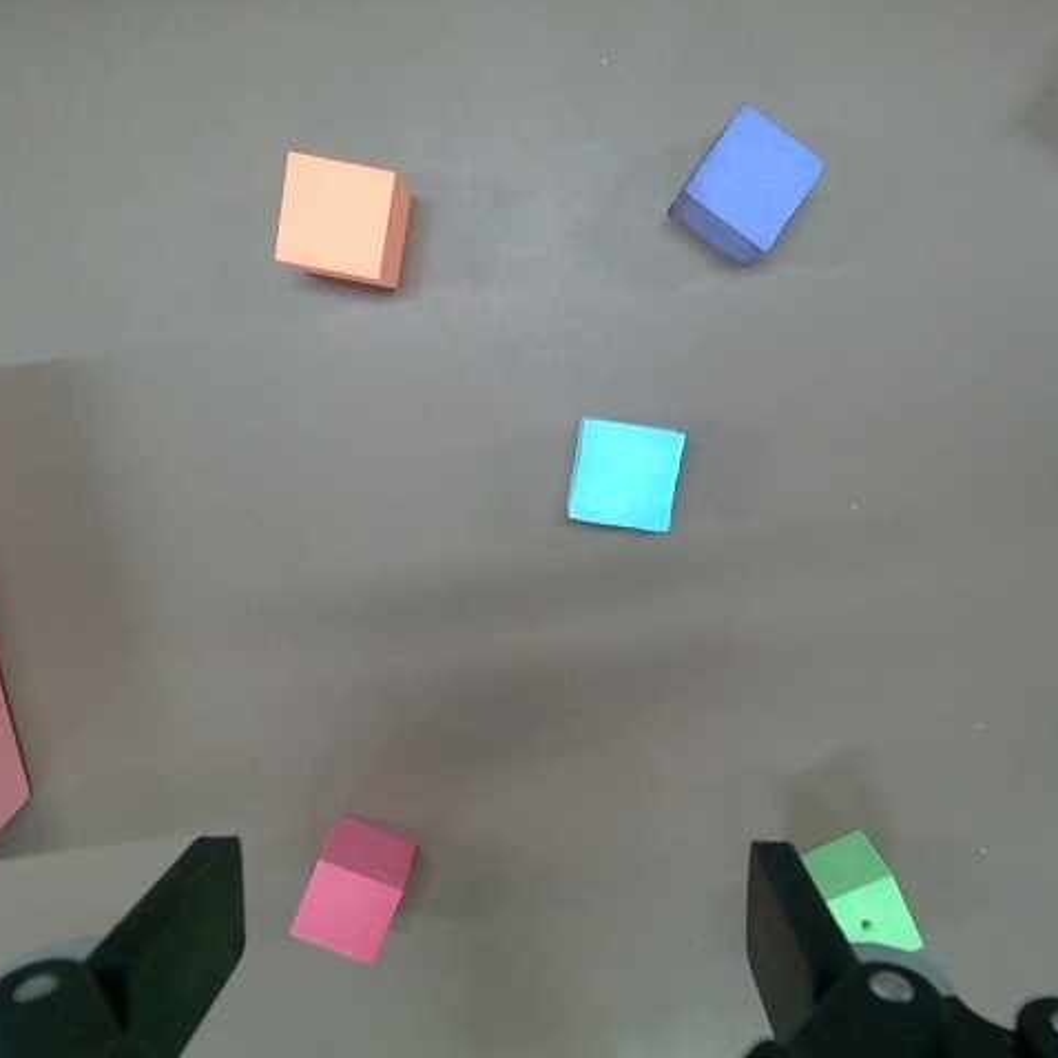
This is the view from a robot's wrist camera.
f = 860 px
The estimated width of the blue block near (755,173) is 5.7 cm.
Seen from the camera, the blue block near (755,173) lies at a depth of 47.6 cm.
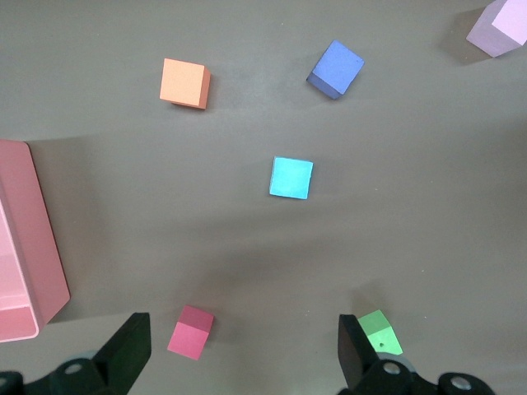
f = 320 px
Seen from the camera, the blue block near (339,65) lies at a depth of 47.5 cm.
